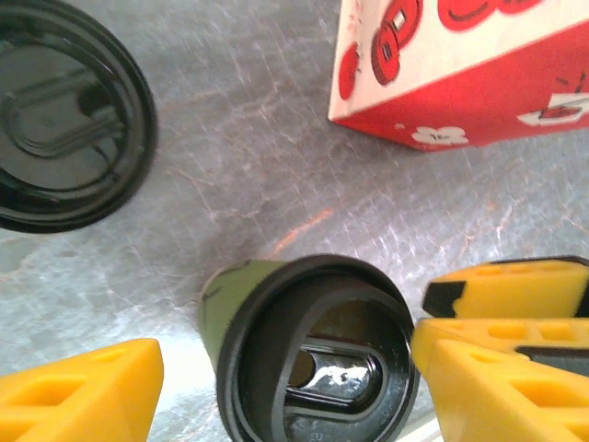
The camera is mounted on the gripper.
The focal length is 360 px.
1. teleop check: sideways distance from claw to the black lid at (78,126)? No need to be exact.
That's 0.09m to the left.
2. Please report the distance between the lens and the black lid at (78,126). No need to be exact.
Roughly 0.15m.
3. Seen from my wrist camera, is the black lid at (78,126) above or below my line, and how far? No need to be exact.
Approximately 0.04m up.
